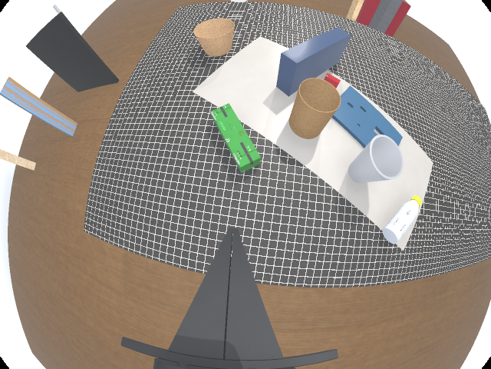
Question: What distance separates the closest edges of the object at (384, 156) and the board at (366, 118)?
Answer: 3.5 centimeters

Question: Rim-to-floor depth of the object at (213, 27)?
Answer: 7.3 centimeters

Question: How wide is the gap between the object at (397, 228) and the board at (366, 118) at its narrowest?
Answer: 9.2 centimeters

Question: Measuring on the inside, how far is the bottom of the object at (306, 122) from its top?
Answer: 10.3 centimeters

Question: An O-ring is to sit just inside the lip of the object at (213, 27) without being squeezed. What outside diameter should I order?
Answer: 10.5 centimeters

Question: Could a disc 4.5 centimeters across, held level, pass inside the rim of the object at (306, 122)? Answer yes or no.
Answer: Yes

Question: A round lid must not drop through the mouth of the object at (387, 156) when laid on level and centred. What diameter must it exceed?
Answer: 7.0 centimeters

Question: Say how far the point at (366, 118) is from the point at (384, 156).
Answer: 13.2 centimeters

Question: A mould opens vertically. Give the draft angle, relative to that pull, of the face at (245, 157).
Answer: 90°

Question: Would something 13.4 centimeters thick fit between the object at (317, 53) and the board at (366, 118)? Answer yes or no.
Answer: No

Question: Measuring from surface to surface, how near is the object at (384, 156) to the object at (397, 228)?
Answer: 10.2 centimeters

